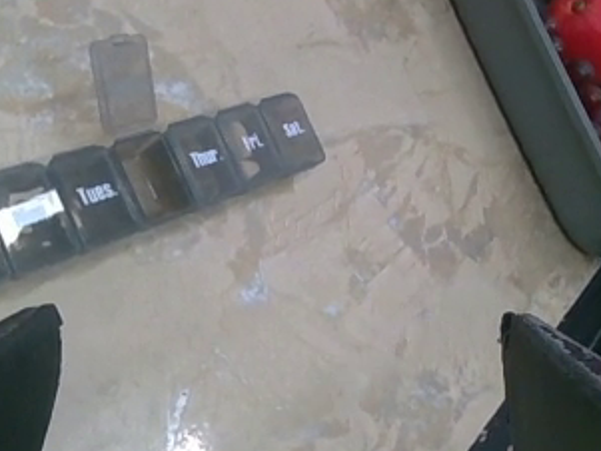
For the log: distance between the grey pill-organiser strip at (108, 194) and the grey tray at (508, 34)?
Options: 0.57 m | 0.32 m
0.32 m
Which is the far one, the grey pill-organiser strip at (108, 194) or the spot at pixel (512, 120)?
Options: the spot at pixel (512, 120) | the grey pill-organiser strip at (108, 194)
the spot at pixel (512, 120)
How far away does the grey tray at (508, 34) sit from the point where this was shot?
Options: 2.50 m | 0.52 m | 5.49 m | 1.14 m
0.52 m
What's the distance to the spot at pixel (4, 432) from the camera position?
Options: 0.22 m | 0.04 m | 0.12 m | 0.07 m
0.12 m
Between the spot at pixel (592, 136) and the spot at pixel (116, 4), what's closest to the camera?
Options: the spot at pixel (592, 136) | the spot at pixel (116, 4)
the spot at pixel (116, 4)
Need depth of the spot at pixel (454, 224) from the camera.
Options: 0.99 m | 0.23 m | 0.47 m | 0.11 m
0.47 m
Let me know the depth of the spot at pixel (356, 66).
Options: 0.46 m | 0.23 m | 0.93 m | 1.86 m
0.46 m
